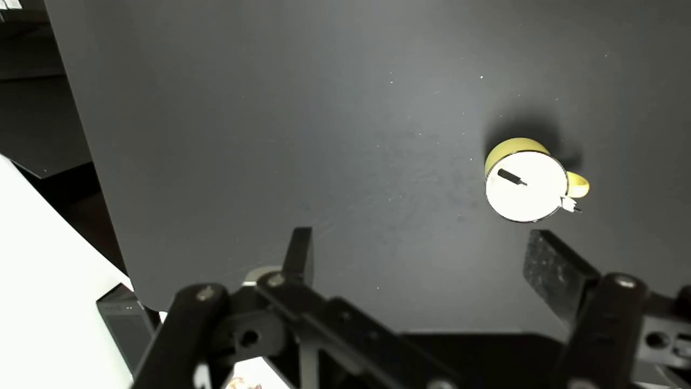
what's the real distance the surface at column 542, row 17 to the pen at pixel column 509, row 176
20.0 centimeters
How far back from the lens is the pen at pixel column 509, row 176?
49.9 centimeters
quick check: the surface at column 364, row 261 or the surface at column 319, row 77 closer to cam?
the surface at column 319, row 77
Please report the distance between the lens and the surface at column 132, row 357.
153.9 centimeters
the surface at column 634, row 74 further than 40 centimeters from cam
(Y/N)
Y
